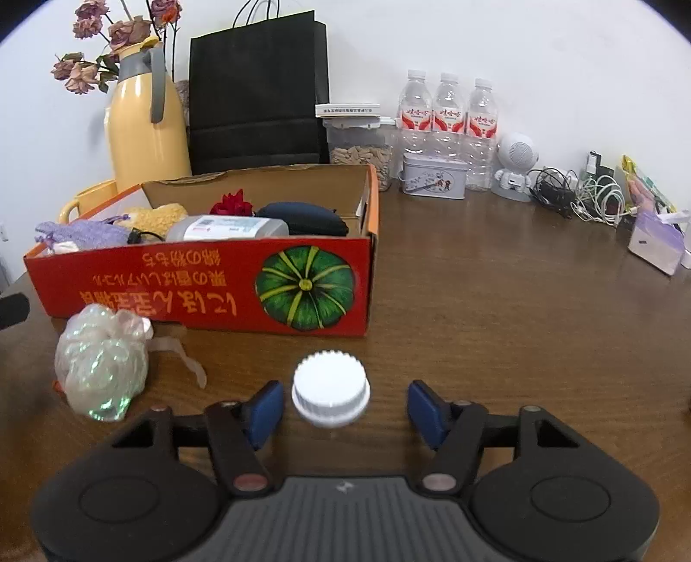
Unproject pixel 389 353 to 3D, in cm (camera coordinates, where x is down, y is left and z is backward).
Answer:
(2.6, -2.6, -19.7)

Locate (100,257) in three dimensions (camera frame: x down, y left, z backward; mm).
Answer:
(-39, 174, -175)

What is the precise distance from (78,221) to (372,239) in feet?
0.965

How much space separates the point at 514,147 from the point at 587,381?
1.593 feet

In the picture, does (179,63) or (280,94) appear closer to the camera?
(280,94)

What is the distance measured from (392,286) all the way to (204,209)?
0.939 feet

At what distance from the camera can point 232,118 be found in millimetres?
471

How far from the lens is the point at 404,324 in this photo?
22.1 centimetres

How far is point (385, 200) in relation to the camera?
0.465 metres

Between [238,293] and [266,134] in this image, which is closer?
[238,293]

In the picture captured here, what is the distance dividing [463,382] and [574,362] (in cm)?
9.3

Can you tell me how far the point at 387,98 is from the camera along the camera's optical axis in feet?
1.695

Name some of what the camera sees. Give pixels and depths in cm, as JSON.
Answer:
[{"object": "iridescent bag", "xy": [101, 368], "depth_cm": 12.8}, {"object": "red box", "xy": [207, 289], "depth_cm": 18.9}, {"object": "ribbed white cap", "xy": [330, 389], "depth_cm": 15.3}]

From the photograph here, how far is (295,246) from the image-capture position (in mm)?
167

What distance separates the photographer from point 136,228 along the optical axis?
0.880 feet

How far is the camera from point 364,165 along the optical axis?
34.5 centimetres

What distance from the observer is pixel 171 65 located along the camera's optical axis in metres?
0.462

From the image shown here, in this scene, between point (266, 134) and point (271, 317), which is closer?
point (271, 317)
